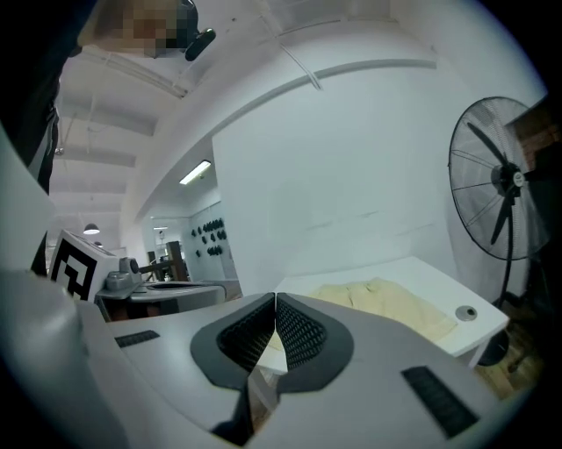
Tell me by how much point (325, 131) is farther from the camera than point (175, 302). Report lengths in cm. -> 61.8
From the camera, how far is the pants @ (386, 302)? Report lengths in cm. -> 31.4
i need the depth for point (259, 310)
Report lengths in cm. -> 8.0
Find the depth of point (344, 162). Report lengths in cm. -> 69.0
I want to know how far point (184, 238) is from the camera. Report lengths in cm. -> 407.0
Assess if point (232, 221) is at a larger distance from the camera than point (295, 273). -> yes
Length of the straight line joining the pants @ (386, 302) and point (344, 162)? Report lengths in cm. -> 72.8
